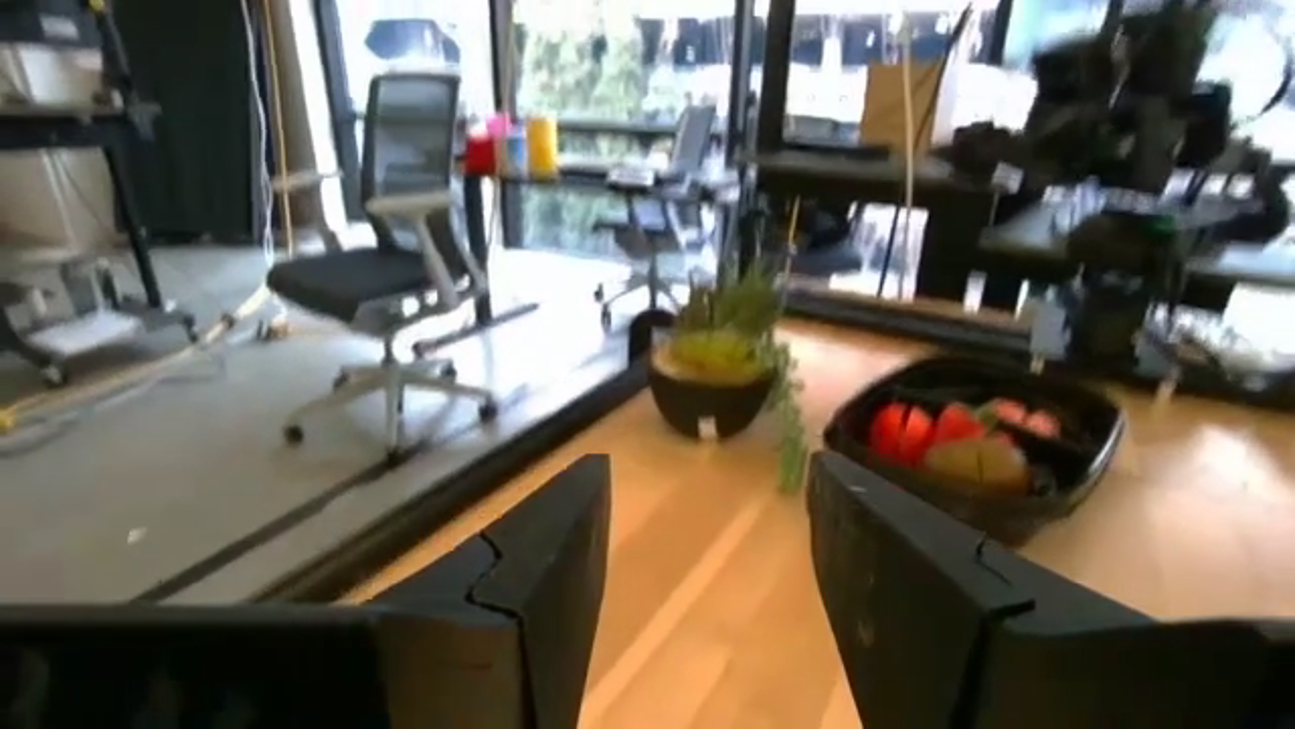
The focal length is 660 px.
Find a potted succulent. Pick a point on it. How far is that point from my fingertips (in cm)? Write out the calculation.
Where the fingertips would meet: pixel (714, 485), depth ≈ 11.0 cm
Potted succulent: pixel (721, 377), depth ≈ 47.4 cm
Ahead = object depth - fingertip depth = 47.4 - 11.0 = 36.4 cm
Right of the fingertips ≈ 3.9 cm
Down from the fingertips ≈ -1.4 cm
Straight-line distance = √(ahead² + right² + down²) = √(36.4² + 3.9² + (-1.4)²) = 36.6 cm
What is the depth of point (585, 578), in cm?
8.2
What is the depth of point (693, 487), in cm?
44.5
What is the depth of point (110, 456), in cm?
195.4
